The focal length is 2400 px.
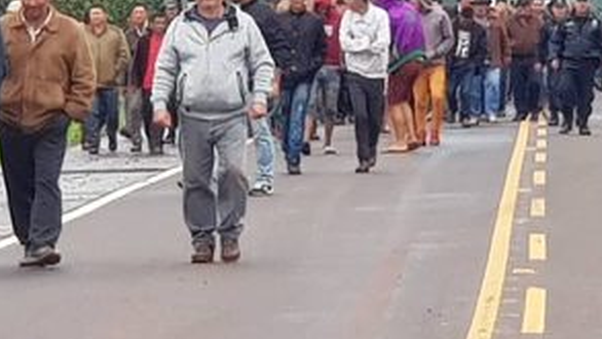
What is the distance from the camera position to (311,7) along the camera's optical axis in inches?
906

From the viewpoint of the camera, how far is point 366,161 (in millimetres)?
22711

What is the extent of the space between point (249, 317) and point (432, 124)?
14.8 meters

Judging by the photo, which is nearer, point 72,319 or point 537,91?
point 72,319

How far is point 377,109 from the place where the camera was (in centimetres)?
2309

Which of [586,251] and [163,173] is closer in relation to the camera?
[586,251]

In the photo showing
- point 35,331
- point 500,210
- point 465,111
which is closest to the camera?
point 35,331

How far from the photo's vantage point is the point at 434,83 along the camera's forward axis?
26.8 meters

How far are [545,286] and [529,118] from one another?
20.1 m

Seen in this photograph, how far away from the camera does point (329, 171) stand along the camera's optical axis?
23254mm

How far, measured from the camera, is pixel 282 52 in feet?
71.4

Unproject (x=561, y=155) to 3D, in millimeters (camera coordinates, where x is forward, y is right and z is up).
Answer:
(25792, 2796, 154)

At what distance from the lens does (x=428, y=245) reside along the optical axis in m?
16.2

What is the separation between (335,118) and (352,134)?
2.66m

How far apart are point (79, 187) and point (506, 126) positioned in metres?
11.5

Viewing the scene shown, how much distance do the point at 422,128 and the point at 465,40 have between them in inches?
205

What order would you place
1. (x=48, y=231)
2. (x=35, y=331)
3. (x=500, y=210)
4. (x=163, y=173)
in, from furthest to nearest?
(x=163, y=173), (x=500, y=210), (x=48, y=231), (x=35, y=331)

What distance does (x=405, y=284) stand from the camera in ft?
46.2

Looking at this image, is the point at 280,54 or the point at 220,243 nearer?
the point at 220,243

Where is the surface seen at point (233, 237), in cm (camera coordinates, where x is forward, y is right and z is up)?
(1529, -43, -43)

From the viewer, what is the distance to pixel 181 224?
18.1 m

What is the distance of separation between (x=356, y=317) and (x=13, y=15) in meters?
3.87

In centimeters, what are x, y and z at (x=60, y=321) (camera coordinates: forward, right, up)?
(1267, -127, -80)
